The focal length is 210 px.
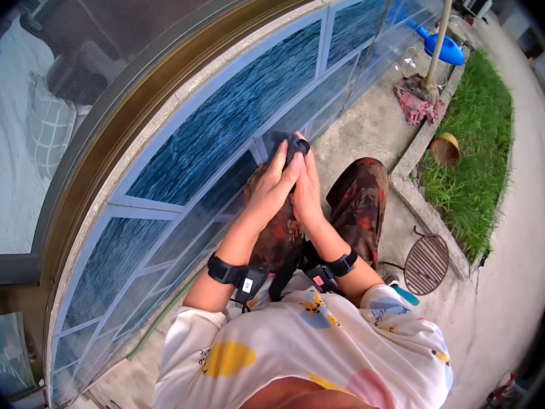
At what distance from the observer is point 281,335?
0.768 ft

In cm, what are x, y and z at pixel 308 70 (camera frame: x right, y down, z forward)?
(6.8, -24.4, 32.2)

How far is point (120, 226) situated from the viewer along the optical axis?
0.234 metres

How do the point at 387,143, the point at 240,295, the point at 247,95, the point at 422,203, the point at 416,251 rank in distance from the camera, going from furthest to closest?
the point at 387,143, the point at 422,203, the point at 416,251, the point at 240,295, the point at 247,95

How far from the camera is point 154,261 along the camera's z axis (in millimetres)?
428

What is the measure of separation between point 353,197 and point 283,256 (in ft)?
0.703

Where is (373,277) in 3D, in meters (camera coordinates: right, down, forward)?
(0.197, 0.139, 0.354)

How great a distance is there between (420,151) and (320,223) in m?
0.824

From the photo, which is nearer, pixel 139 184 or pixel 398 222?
pixel 139 184

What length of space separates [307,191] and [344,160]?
2.158ft

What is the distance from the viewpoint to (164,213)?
326mm

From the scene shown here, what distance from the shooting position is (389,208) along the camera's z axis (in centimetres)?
86.6

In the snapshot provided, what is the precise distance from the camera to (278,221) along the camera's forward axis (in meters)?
0.480

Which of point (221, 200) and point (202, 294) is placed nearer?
point (202, 294)

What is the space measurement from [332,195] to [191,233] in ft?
1.398

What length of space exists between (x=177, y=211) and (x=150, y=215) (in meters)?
0.073

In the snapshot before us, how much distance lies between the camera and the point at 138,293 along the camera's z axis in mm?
476

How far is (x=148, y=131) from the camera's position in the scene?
0.611 ft

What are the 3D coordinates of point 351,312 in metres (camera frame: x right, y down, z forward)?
(0.112, 0.150, 0.252)

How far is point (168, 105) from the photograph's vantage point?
0.185 m

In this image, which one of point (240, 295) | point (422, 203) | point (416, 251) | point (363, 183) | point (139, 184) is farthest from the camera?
point (422, 203)

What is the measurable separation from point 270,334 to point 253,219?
16.1cm

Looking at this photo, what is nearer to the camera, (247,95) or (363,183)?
(247,95)
